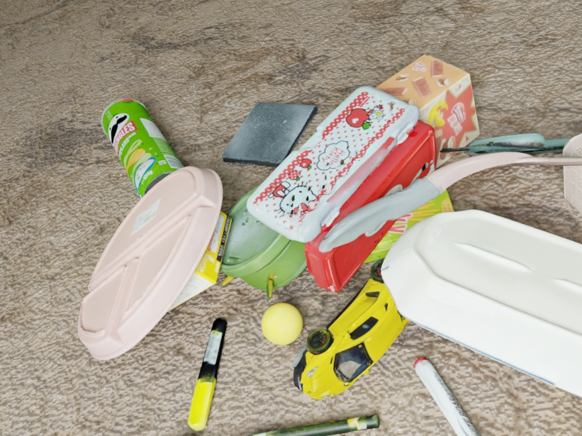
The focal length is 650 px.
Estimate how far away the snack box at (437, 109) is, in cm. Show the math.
Edge pixels: (409, 63), (471, 142)
True size ≈ 11.8 cm
Size in the image = √((471 − 409)² + (142 − 63)²) = 100 px
Depth = focal length × true size ÷ size in the image = 650 × 11.8 ÷ 100 = 76.7 cm
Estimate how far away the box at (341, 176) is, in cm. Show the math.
Edge pixels: (286, 237), (417, 107)
True size ≈ 18.8 cm
Size in the image = √((417 − 286)² + (237 − 107)²) = 185 px
Depth = focal length × true size ÷ size in the image = 650 × 18.8 ÷ 185 = 66.1 cm
